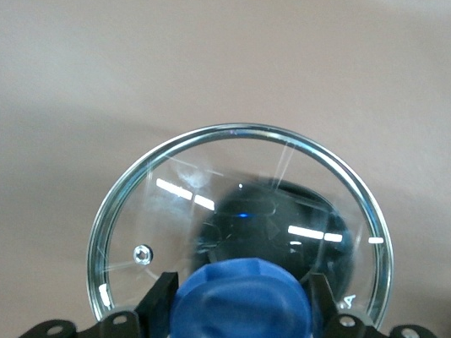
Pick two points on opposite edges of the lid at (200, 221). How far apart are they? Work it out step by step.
True span: about 16.6 cm
Opposite edges: (95, 219), (386, 227)
Span in pixels = sqrt((386 - 95)^2 + (227 - 219)^2) = 291 px
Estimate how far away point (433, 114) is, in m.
0.415
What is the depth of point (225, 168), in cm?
38.8
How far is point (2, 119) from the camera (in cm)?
37.8
